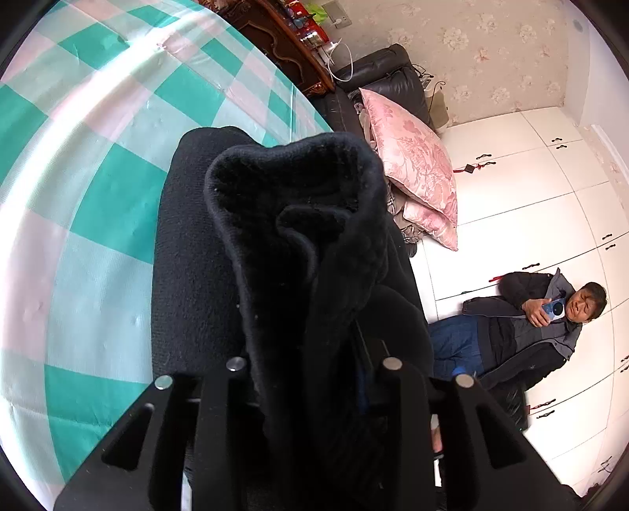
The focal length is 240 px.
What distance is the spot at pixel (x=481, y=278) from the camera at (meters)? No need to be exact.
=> about 1.10 m
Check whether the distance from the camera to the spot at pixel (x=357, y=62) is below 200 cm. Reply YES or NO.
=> YES
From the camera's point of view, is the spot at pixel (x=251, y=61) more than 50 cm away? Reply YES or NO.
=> NO
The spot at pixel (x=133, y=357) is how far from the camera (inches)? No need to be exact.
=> about 3 in
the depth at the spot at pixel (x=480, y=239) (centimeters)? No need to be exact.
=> about 116 cm
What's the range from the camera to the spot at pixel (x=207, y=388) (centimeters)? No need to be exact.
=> about 6 cm
